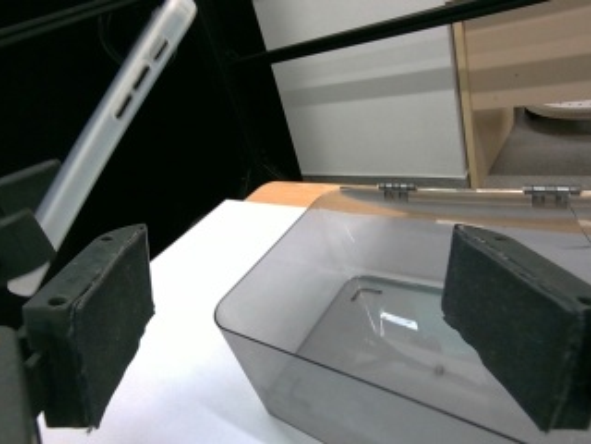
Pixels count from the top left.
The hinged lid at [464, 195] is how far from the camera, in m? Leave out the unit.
0.300
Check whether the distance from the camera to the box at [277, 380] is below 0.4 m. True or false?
True
